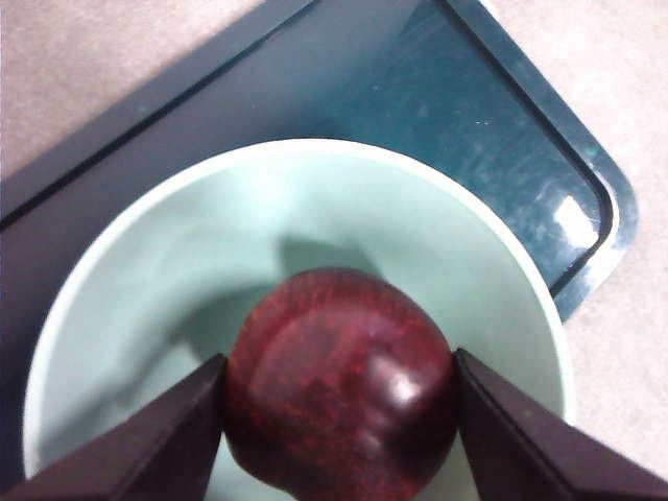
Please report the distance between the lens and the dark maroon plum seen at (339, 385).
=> 9.5 centimeters.
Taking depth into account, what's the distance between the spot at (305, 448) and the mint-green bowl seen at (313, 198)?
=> 7.0 centimeters.
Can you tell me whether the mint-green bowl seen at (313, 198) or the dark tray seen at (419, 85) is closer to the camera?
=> The mint-green bowl.
